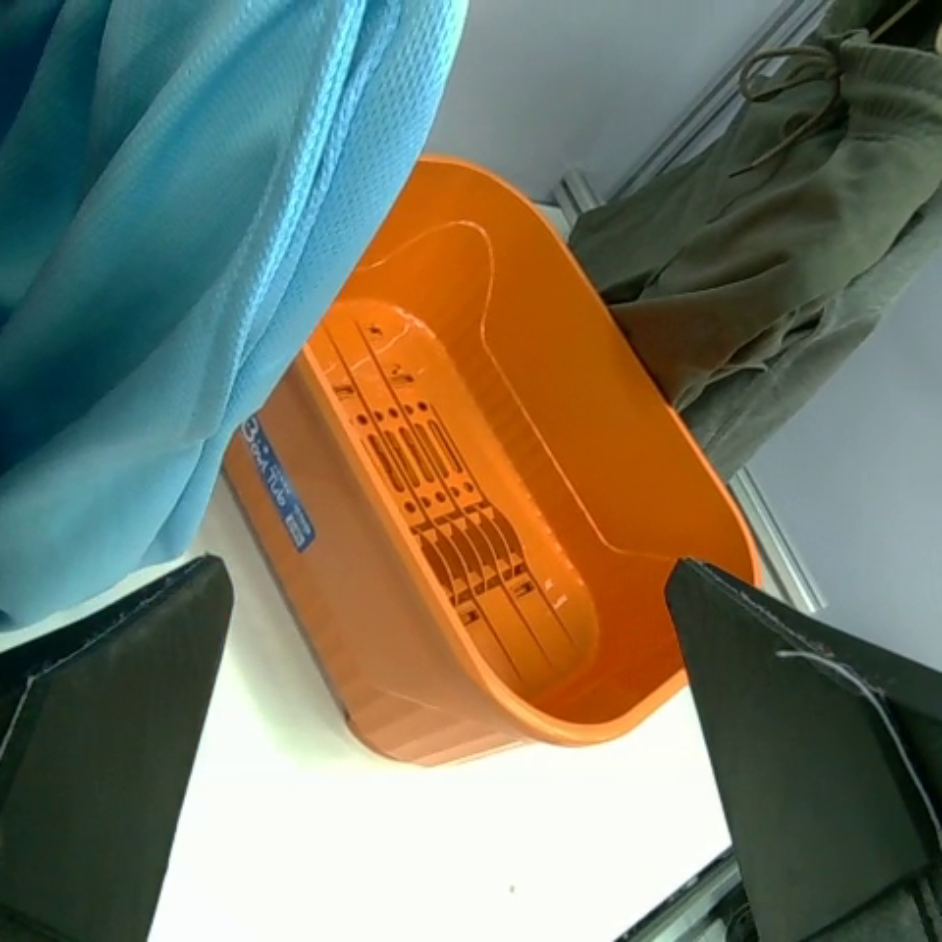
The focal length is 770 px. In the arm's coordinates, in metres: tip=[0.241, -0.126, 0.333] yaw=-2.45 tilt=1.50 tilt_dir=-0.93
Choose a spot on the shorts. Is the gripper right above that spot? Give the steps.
Shorts: at (774, 216)
Where the gripper would land: (95, 842)
Error right in the picture ≈ 0.259 m
Error up in the picture ≈ 0.350 m
Picture right, in the arm's axes = (cos(yaw), sin(yaw)) = (cos(-2.45), sin(-2.45)) = (-0.770, -0.638)
Picture up, in the arm's axes = (-sin(yaw), cos(yaw)) = (0.638, -0.770)
Move = error right × picture right + error up × picture up = 0.259 × (-0.770, -0.638) + 0.350 × (0.638, -0.770) = (0.024, -0.435) m
Goal = tip + move = (0.241, -0.126) + (0.024, -0.435) = (0.265, -0.561) m
Length of the move = √(0.024² + (-0.435)²) = 0.436 m
Lined up (within 0.02 m)? 0.436 ≥ 0.02, so no
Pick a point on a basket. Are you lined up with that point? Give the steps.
Basket: at (654, 493)
Where the gripper would land: (95, 842)
Error right in the picture ≈ 0.298 m
Error up in the picture ≈ 0.248 m
Picture right, in the arm's axes = (cos(yaw), sin(yaw)) = (cos(-2.45), sin(-2.45)) = (-0.770, -0.638)
Picture up, in the arm's axes = (-sin(yaw), cos(yaw)) = (0.638, -0.770)
Move = error right × picture right + error up × picture up = 0.298 × (-0.770, -0.638) + 0.248 × (0.638, -0.770) = (-0.071, -0.381) m
Goal = tip + move = (0.241, -0.126) + (-0.071, -0.381) = (0.170, -0.507) m
Length of the move = √((-0.071)² + (-0.381)²) = 0.388 m
Lined up (within 0.02 m)? 0.388 ≥ 0.02, so no
